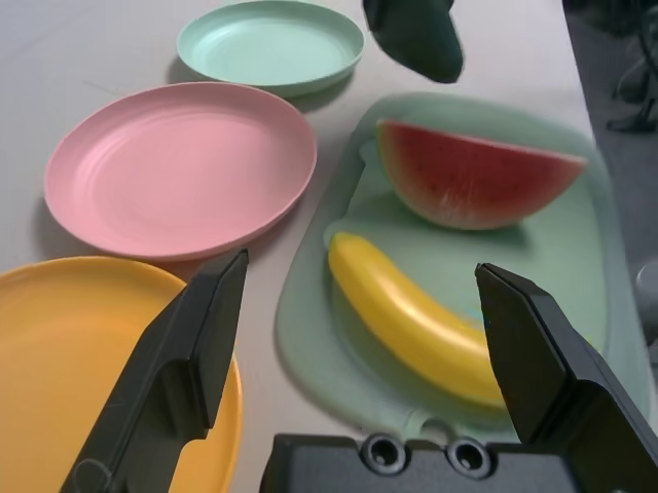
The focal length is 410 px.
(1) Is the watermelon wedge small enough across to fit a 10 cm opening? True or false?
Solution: true
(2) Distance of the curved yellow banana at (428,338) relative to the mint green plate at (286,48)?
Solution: 38.5 cm
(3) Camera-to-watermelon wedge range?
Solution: 26.9 cm
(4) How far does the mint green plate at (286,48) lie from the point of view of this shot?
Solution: 46.0 cm
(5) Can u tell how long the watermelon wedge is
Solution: 11.1 cm
